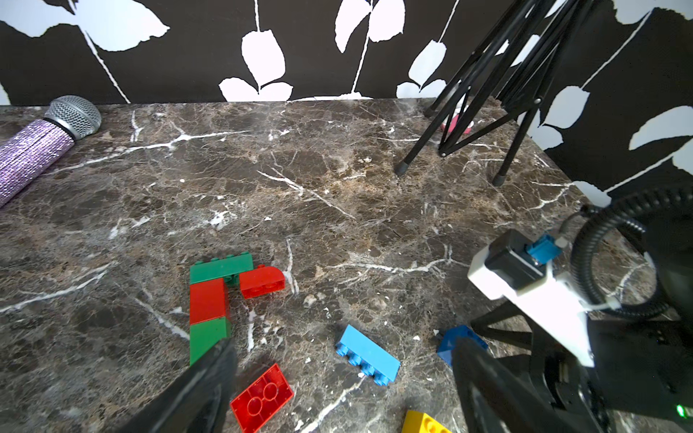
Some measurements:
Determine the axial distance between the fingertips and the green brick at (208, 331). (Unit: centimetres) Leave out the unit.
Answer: 9.7
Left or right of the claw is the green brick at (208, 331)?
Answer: left
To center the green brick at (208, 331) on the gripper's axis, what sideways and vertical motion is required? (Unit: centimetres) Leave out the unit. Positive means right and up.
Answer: (-12.7, -11.5)
